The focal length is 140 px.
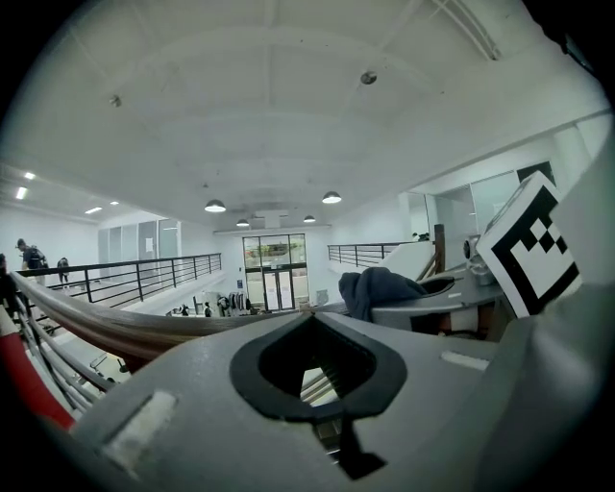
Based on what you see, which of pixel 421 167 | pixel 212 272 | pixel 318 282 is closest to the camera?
pixel 421 167

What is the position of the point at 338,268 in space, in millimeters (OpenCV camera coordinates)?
(1363, 1224, 6641)

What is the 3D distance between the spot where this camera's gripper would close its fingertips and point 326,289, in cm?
841.1

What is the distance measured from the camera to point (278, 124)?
7.910 ft

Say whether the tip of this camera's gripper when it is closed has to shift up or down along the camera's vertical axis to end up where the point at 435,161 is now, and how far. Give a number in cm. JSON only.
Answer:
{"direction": "up", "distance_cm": 143.0}

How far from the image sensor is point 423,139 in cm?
191.1

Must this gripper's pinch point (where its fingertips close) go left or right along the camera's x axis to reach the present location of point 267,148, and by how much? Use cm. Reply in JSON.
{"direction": "left", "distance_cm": 100.9}

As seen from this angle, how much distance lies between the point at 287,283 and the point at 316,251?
96.45 inches

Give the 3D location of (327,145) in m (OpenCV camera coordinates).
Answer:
(0.430, -2.367, 3.146)

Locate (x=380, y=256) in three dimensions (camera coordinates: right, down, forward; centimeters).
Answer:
(207.6, 40.3, 402.2)

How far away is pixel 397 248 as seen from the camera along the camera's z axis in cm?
201.4

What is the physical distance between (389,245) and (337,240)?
370.3 cm

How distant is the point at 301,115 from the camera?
2.269 meters

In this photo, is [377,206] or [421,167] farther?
[377,206]

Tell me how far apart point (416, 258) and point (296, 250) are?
6.544 metres

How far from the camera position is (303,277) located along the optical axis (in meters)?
8.080

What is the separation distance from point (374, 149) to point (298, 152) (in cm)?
197.9

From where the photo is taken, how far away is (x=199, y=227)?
5.039m

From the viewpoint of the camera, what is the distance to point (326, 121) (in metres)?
2.435

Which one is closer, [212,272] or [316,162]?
[316,162]

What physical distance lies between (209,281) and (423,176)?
7.075 m

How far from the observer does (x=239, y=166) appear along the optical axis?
350.1cm

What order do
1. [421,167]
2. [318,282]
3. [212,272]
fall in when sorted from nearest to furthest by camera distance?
[421,167]
[212,272]
[318,282]

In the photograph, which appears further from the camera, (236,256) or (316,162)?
(236,256)

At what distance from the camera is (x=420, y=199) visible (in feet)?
11.809

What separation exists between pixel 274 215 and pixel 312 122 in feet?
13.078

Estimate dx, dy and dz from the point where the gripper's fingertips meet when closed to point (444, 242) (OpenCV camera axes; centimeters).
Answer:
(237.5, -4.9, 191.3)
